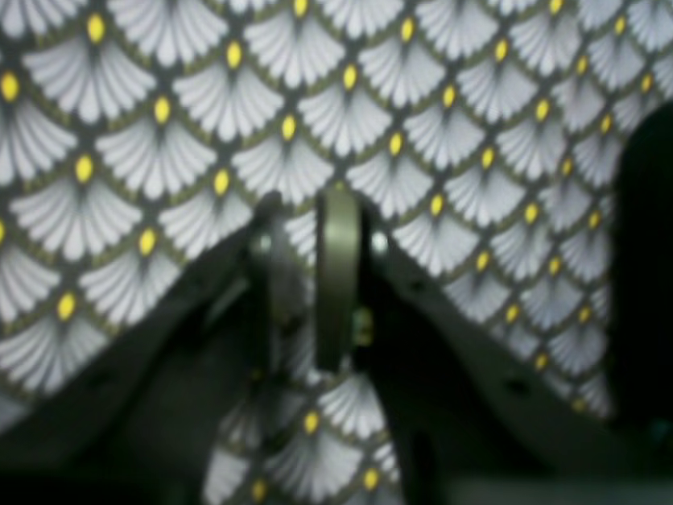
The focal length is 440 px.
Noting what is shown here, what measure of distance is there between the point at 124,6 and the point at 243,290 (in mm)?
93

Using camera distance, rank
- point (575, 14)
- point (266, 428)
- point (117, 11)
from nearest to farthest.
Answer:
1. point (117, 11)
2. point (266, 428)
3. point (575, 14)

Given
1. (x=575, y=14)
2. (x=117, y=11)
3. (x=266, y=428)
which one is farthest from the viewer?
(x=575, y=14)

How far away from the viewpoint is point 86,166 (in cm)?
11.7

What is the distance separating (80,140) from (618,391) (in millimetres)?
225

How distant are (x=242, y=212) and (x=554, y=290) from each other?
126 mm

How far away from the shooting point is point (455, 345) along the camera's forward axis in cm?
7.0

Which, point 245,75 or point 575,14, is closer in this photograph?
point 245,75

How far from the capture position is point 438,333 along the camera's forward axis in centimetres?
7.3

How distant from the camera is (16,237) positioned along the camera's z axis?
11.2 centimetres

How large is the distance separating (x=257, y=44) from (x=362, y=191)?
56 mm

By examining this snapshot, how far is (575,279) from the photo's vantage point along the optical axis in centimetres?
18.1

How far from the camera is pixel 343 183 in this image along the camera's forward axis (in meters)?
0.145

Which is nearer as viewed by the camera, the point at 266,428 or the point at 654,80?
the point at 266,428

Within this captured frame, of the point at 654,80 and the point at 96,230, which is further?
the point at 654,80

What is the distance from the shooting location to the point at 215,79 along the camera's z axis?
12.8cm

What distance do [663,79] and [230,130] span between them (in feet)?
0.599

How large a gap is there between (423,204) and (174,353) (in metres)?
0.109

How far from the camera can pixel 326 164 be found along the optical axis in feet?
0.467

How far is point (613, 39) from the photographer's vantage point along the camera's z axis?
179mm

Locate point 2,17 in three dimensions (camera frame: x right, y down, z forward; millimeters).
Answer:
(-88, -62, 107)

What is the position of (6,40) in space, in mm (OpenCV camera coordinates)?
(-87, -56, 108)

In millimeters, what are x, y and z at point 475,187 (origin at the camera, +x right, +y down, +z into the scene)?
(50, -24, 162)
